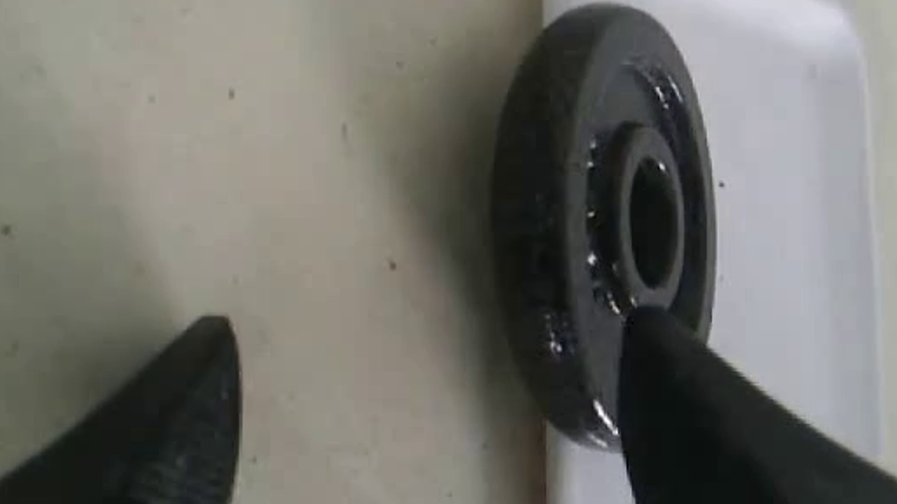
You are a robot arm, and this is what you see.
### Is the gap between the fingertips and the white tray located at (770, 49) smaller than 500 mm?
Yes.

